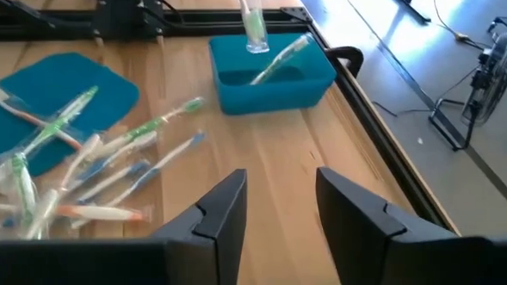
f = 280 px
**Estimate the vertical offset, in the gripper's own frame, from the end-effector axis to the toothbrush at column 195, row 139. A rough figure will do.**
94 millimeters down

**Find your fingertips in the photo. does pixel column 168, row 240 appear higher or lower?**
lower

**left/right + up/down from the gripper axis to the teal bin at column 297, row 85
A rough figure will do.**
45 millimeters to the right, then 29 millimeters down

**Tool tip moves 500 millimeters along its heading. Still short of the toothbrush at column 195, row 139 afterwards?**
no

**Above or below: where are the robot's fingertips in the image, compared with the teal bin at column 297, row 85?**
below

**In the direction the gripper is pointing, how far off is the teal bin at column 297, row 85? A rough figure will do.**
318 millimeters

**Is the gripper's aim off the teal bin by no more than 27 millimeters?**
no

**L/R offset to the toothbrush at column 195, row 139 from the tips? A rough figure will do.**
101 millimeters to the left

